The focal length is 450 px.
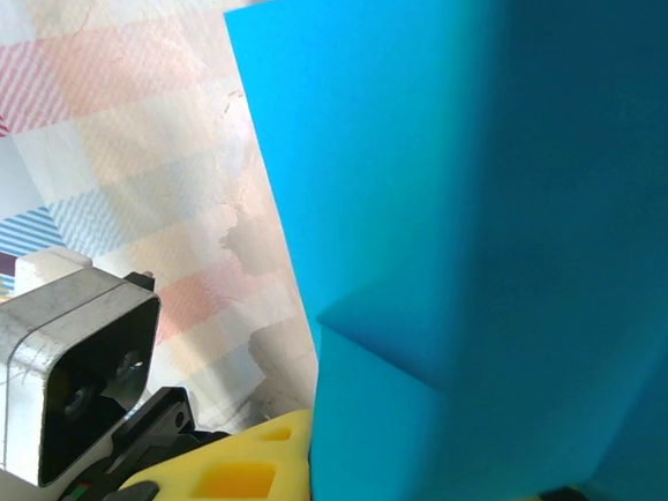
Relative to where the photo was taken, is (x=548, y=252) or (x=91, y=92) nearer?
(x=548, y=252)

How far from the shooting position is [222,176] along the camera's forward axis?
0.11 meters

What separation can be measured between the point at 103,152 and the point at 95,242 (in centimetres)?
15.5

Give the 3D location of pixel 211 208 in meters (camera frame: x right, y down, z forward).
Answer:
(-0.033, -0.011, 0.123)

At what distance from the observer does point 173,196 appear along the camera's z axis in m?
0.14

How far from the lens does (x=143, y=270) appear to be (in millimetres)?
231

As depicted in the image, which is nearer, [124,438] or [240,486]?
[240,486]

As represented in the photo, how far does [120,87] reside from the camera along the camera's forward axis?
13.9 centimetres

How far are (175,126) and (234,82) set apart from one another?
0.126 ft

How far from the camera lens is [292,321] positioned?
114mm

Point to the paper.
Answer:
(490, 214)

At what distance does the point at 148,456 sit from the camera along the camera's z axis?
14.4cm

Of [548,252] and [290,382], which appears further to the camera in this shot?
[290,382]

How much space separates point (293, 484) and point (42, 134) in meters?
0.32

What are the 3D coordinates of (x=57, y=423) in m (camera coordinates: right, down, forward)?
(-0.065, 0.040, 0.105)

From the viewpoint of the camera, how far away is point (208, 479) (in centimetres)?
6.8

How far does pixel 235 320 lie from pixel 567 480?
0.366 feet

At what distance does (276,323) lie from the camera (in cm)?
12.4
